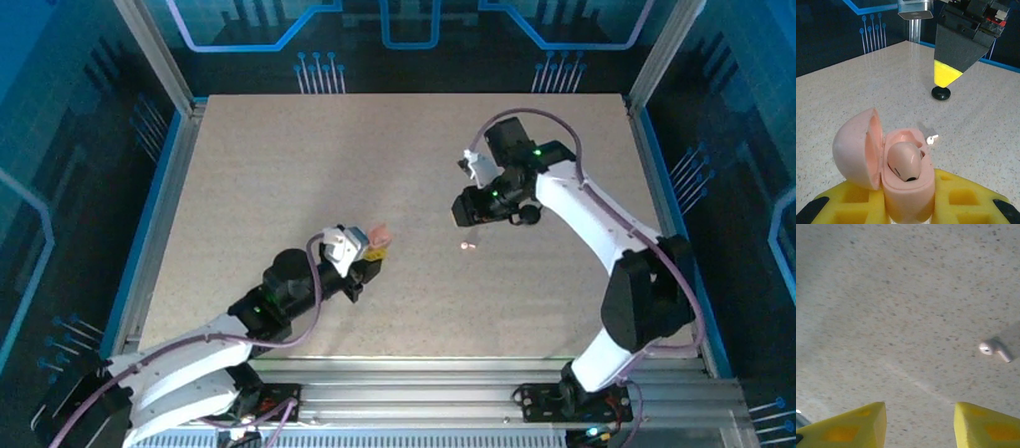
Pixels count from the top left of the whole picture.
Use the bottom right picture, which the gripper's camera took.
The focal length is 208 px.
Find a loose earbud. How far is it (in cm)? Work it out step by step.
Position in the image: (994, 350)
Edges: (980, 343), (1011, 354)
Size in pixels = √((1011 - 980)² + (354 - 343)²) = 33 px
Physical size ≈ 3.2 cm
Depth = focal length · physical size / size in pixels = 208 · 3.2 / 33 = 20.2 cm
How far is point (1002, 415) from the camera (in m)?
0.074
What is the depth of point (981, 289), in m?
0.207
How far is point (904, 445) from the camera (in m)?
0.265
